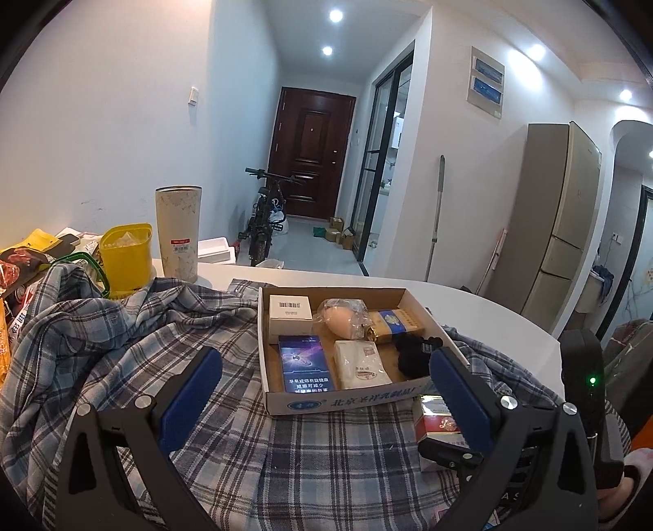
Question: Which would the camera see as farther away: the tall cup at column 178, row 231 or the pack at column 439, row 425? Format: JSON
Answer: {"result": "tall cup"}

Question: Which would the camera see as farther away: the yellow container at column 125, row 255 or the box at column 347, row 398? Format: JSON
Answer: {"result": "yellow container"}

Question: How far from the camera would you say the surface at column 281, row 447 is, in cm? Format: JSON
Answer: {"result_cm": 18.5}

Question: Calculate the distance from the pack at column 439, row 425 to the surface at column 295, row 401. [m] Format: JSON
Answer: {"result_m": 0.144}

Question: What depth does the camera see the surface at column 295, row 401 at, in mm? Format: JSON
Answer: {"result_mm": 207}

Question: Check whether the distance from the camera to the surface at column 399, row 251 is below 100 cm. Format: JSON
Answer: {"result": false}

